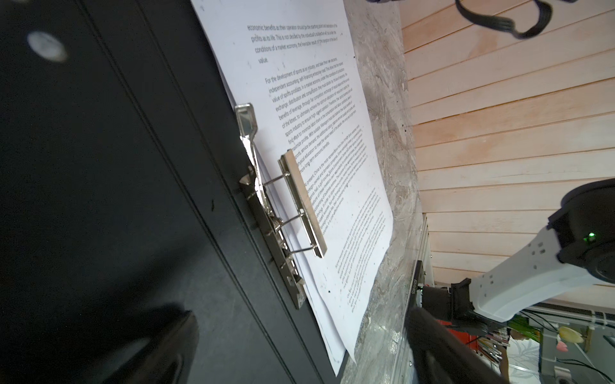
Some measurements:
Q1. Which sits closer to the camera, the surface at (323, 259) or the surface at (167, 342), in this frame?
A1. the surface at (167, 342)

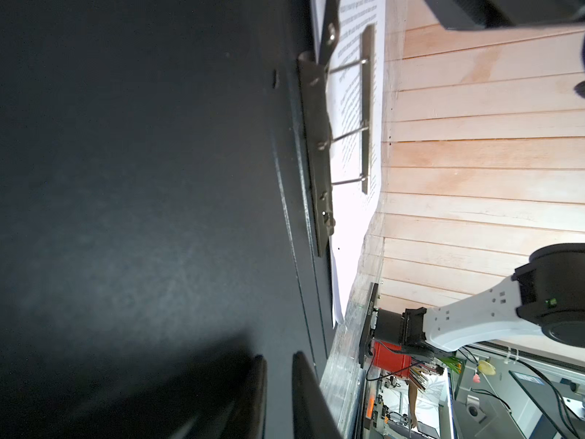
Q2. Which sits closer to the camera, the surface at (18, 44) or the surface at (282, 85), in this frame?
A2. the surface at (18, 44)

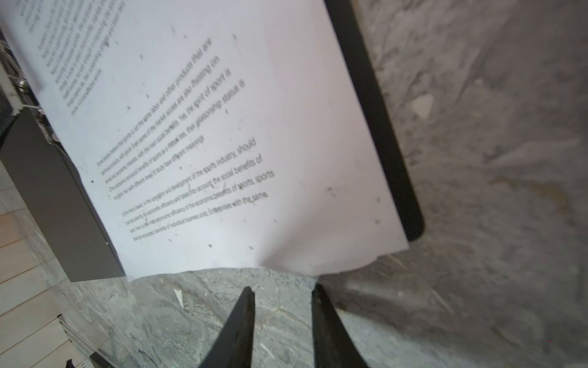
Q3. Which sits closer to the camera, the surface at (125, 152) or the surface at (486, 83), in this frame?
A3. the surface at (486, 83)

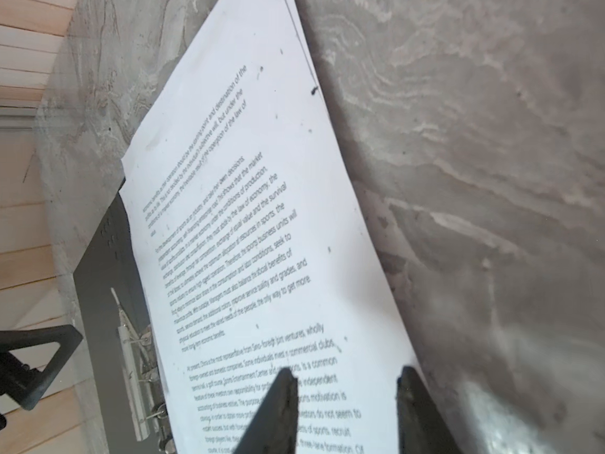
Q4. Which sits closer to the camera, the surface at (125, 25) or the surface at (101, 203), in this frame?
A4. the surface at (125, 25)

